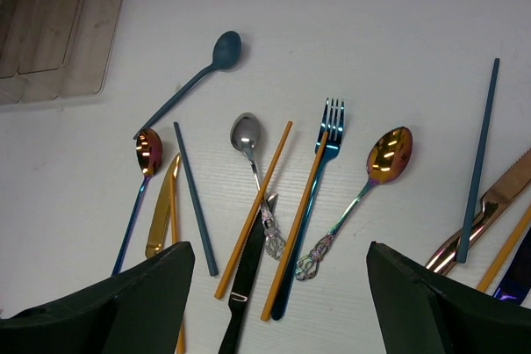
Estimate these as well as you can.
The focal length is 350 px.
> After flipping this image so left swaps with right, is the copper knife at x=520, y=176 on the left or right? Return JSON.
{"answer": "left"}
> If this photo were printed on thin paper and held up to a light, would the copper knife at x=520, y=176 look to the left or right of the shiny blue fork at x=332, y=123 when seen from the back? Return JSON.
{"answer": "left"}
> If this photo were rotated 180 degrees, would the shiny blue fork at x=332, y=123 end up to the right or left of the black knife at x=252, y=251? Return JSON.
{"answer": "left"}
